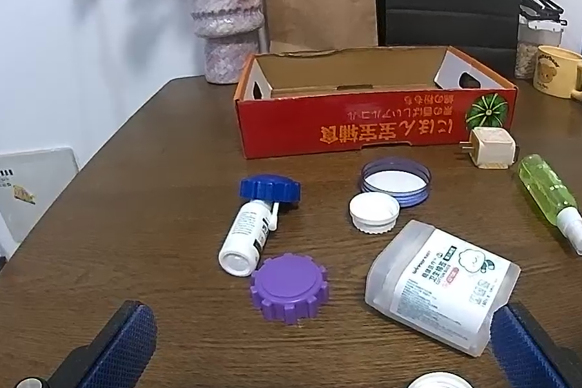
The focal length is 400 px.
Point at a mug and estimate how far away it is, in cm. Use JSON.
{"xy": [563, 73], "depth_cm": 58.5}
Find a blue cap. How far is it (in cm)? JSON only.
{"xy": [269, 188], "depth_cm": 32.4}
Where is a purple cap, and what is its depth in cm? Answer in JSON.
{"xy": [289, 287], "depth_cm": 25.3}
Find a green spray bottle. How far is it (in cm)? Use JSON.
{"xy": [548, 188], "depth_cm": 32.0}
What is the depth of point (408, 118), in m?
0.43
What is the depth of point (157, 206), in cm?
36.9
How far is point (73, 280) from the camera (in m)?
0.28
